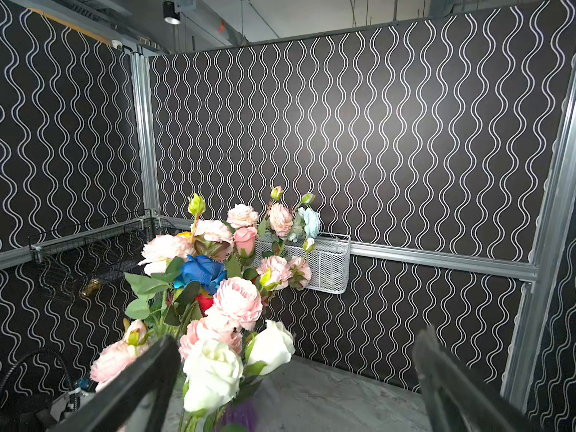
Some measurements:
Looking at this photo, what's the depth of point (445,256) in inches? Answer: Approximately 23.8 inches
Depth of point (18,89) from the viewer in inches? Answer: Approximately 23.1 inches
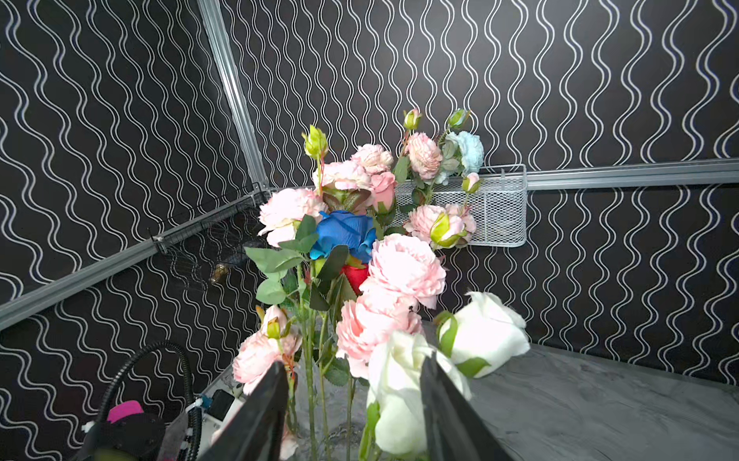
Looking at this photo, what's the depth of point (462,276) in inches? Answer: Approximately 28.9 inches
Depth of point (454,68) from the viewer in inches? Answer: Approximately 22.1 inches
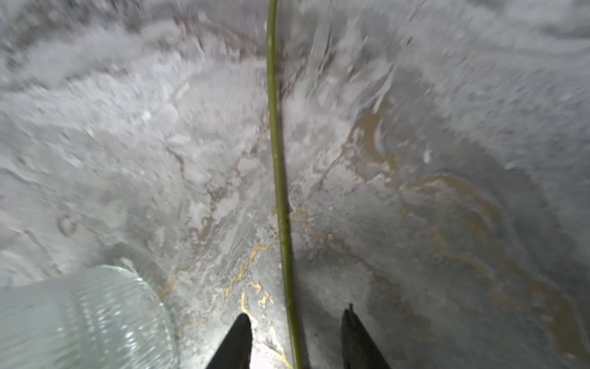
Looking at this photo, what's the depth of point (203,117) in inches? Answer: Approximately 5.4 inches
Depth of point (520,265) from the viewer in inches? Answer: Approximately 3.9 inches
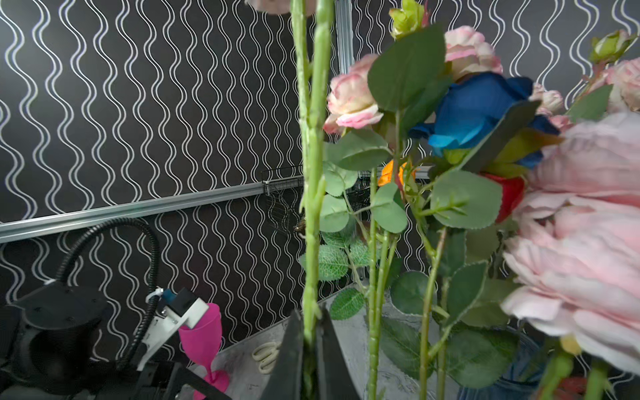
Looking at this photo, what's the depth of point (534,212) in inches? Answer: Approximately 4.6 inches
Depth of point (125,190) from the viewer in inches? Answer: Approximately 19.6 inches
